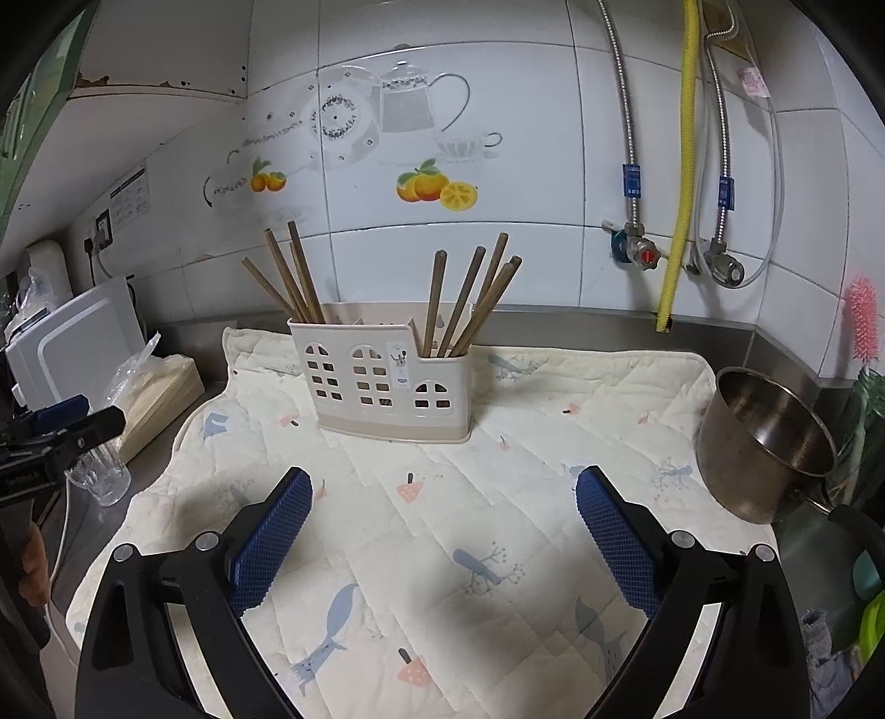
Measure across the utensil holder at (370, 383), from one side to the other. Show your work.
True size ≈ 15.3 cm
Edges: (379, 303), (379, 438)
Size in pixels = 438 − 303 = 135 px
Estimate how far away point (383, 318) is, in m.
0.375
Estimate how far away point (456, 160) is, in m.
0.347
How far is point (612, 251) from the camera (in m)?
0.370
